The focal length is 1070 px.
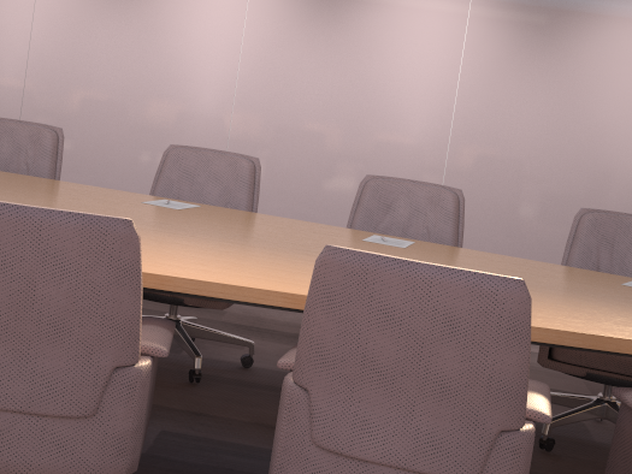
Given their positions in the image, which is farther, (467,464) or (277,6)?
(277,6)

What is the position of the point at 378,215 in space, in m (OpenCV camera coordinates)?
(0.28, -0.10, 4.89)

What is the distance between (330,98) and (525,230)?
1.65m

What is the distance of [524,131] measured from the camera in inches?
295

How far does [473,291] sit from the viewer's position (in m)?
2.34

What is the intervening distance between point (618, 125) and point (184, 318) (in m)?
3.83

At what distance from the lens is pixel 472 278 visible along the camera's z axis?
233 centimetres

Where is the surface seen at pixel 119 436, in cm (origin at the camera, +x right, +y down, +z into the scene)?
(-46, 46, 250)

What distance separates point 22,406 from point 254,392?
7.25 feet

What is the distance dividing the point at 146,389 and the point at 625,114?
5637 mm

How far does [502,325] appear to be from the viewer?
2368mm

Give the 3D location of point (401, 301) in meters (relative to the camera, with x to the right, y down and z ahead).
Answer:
(0.19, 0.14, 2.37)

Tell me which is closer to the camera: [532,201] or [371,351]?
[371,351]

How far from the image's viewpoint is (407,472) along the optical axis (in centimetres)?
245

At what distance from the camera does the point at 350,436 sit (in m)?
2.47

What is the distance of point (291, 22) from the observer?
24.6 ft

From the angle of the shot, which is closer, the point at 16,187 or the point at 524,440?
the point at 524,440

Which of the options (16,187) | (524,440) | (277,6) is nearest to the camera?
(524,440)

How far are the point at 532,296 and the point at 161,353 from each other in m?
1.32

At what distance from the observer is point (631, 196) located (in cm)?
750

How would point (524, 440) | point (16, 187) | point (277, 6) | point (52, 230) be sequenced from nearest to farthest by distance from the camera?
point (52, 230)
point (524, 440)
point (16, 187)
point (277, 6)

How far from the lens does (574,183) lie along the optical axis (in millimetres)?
7517

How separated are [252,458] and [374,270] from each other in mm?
1600
